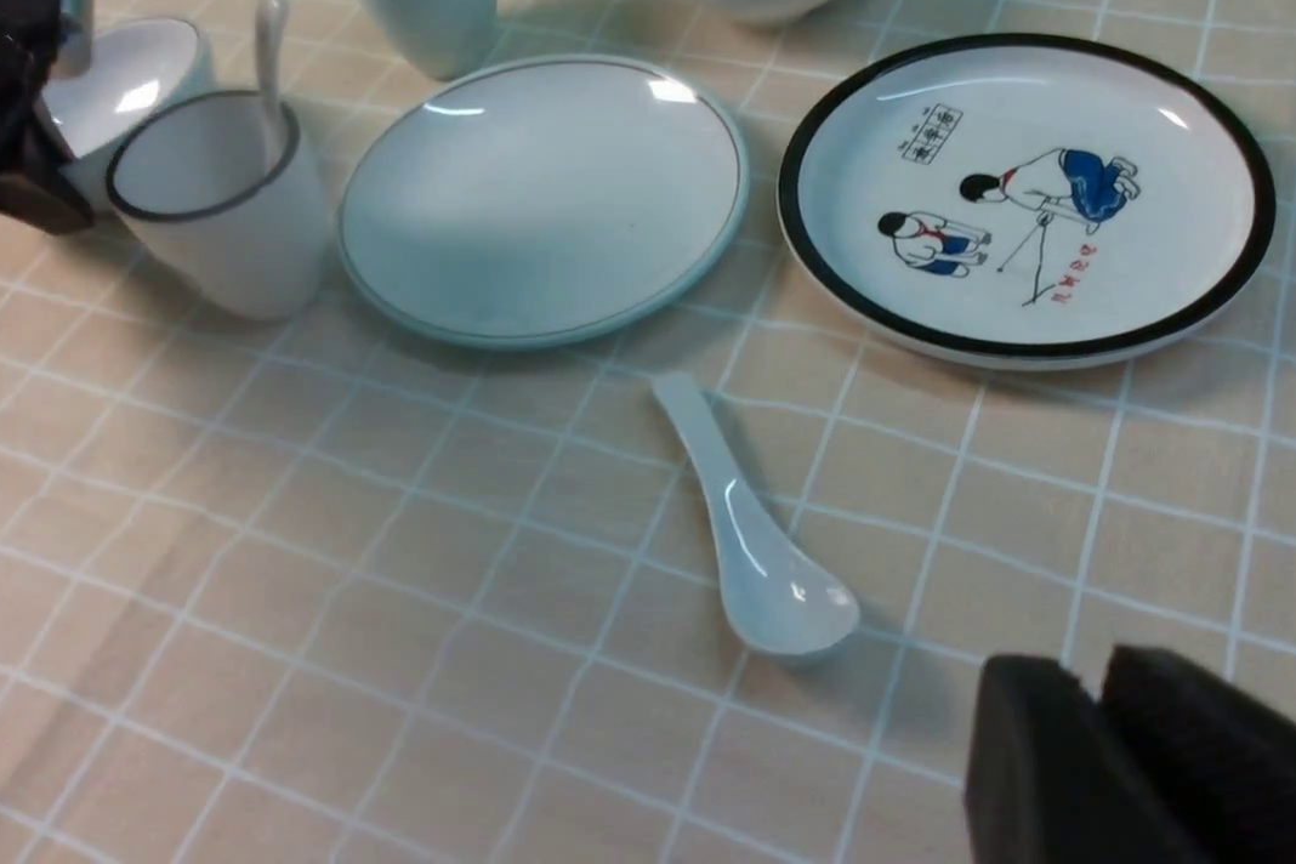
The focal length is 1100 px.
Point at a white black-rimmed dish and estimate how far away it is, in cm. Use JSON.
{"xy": [1027, 186], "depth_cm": 47.6}
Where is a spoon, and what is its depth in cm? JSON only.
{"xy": [790, 604], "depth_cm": 37.4}
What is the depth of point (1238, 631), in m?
0.36
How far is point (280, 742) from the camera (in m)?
0.37
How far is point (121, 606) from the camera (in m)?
0.41
